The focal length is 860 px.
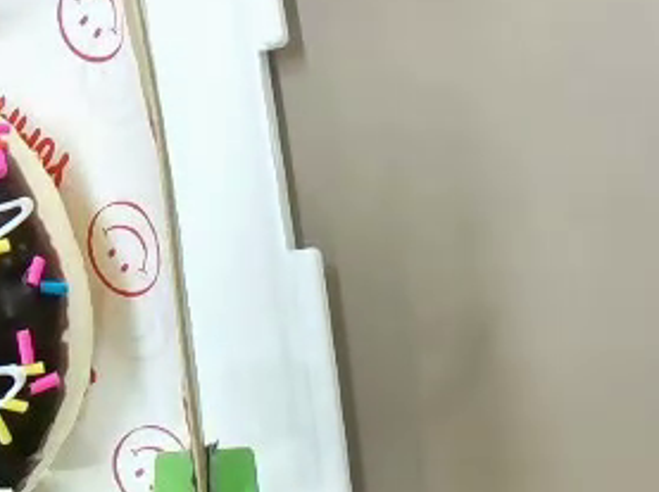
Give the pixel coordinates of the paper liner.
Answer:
(96,115)

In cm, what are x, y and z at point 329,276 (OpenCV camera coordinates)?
(0.0, 1.5, 42.3)

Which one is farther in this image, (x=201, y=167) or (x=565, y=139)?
(x=201, y=167)

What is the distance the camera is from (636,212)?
377 millimetres

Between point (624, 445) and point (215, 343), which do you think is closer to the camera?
point (624, 445)

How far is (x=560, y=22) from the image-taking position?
1.268ft

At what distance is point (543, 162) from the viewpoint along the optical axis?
39.1 centimetres

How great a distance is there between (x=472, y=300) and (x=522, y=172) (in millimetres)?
64

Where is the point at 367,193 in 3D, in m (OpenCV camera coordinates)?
(0.019, -0.025, 0.416)

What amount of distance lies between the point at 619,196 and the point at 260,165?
0.566ft

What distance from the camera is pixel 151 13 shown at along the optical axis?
1.429ft

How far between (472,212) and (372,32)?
101 millimetres

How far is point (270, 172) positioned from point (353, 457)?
14.6cm

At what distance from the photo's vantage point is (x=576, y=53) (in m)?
0.38

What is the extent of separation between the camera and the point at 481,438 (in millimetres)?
400

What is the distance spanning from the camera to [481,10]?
397 millimetres

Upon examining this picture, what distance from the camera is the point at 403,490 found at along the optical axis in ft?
1.35
